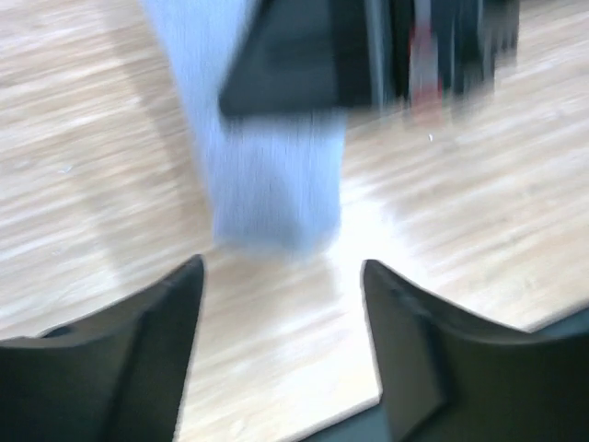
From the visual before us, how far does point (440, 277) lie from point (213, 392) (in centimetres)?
15.6

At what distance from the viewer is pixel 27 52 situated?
0.179 metres

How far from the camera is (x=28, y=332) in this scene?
19.0 cm

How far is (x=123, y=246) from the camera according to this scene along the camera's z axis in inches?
7.66

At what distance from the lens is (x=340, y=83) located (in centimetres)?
11.5

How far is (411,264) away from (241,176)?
12.2 cm

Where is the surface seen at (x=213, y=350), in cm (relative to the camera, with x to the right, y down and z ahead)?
(-4.8, 7.4, 20.8)

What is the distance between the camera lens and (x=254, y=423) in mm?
216

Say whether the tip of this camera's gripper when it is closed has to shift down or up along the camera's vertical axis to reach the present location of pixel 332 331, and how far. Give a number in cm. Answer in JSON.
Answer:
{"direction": "down", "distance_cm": 4.8}

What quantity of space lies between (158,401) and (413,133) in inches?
7.61

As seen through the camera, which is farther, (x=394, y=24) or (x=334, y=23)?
(x=334, y=23)

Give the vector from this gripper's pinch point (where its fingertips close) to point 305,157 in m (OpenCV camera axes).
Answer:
(0.008, -0.048, 0.017)

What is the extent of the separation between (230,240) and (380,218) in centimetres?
9.3

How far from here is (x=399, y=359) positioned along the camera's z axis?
0.338 feet

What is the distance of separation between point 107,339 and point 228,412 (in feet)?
0.557

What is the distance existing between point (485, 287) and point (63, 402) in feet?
0.796

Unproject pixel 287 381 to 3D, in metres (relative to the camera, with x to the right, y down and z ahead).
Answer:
(-0.005, 0.096, 0.218)

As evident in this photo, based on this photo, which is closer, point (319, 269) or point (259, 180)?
point (259, 180)

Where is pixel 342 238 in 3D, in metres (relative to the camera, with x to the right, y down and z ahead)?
(0.028, 0.010, 0.217)

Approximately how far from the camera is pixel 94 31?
18.4 cm

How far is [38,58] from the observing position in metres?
0.180

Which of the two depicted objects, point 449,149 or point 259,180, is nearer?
point 259,180

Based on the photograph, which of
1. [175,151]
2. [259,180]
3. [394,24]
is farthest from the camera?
[175,151]

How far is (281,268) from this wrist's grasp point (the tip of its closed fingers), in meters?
0.063

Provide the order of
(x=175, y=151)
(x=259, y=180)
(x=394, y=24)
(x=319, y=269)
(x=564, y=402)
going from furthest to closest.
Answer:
(x=319, y=269) → (x=175, y=151) → (x=259, y=180) → (x=394, y=24) → (x=564, y=402)

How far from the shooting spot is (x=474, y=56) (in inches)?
3.32

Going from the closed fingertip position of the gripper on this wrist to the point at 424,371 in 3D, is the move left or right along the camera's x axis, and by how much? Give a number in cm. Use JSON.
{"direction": "right", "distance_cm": 3.4}
